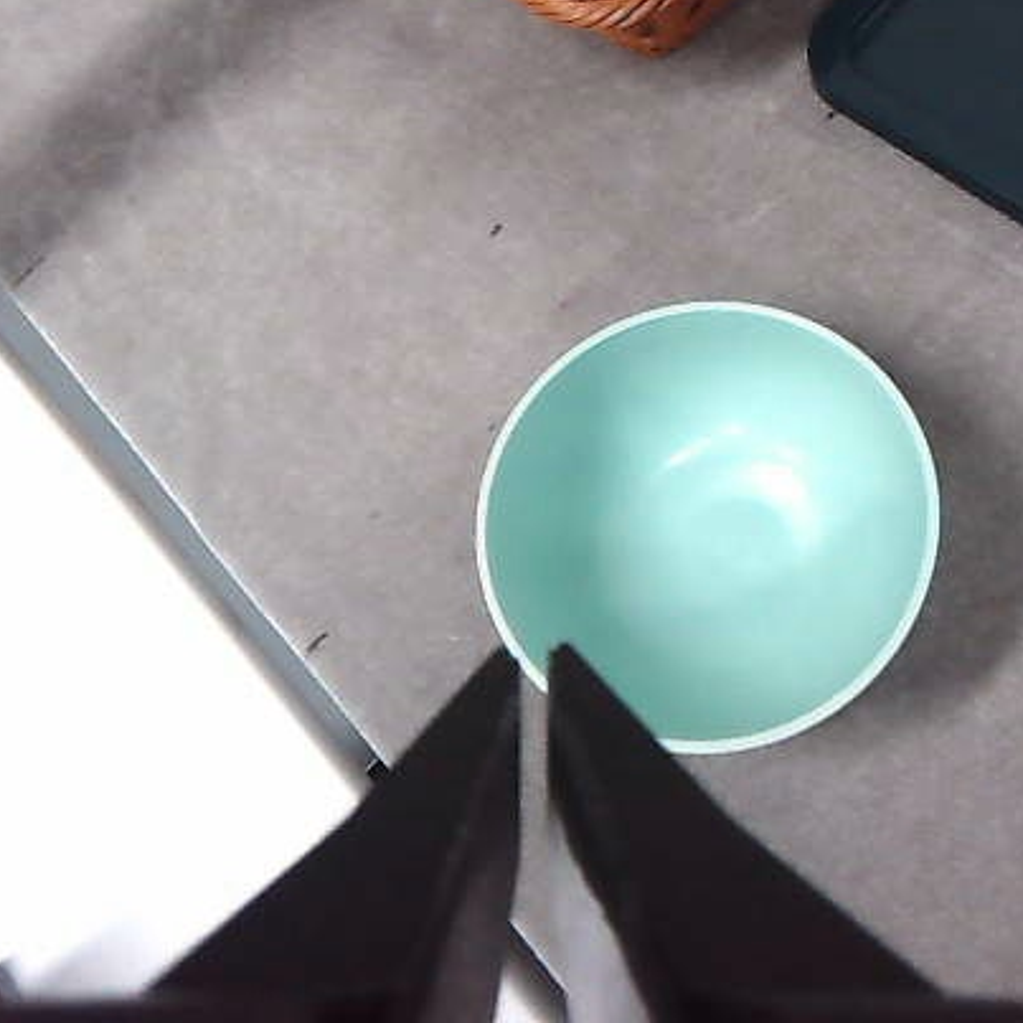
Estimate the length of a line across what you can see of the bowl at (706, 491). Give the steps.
Real span ≈ 12.2 cm
Edges: (505, 421), (914, 618)
Span in the image = √((914 - 505)² + (618 - 421)²) = 454 px
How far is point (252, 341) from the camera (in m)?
0.434
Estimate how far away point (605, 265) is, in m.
0.396
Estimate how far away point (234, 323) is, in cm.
44.0
